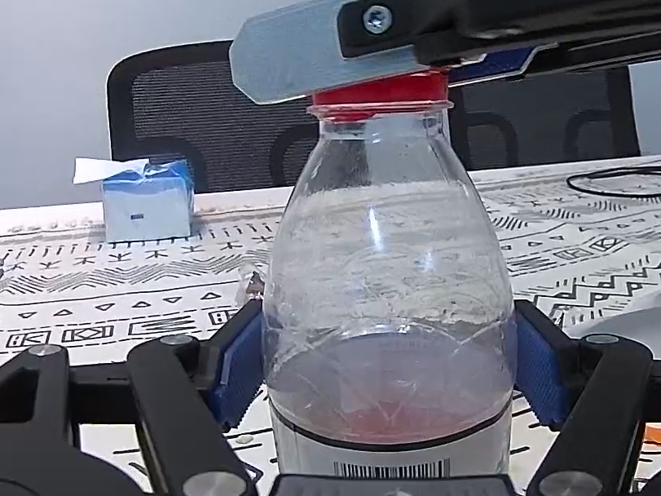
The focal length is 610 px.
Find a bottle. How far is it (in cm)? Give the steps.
Position in the image: (385, 312)
Endpoints: (268, 274), (508, 274)
Size in pixels = 508 - 268 = 240 px
Physical size ~ 4.7 cm
Distance from the camera = focal length * physical size / size in pixels = 610 * 4.7 / 240 = 11.9 cm
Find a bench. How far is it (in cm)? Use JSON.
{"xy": [594, 254], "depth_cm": 50.4}
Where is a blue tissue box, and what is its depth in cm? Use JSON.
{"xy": [144, 201], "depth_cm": 60.0}
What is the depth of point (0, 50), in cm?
136.8
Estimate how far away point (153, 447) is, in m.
0.069
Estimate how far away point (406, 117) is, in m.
0.115
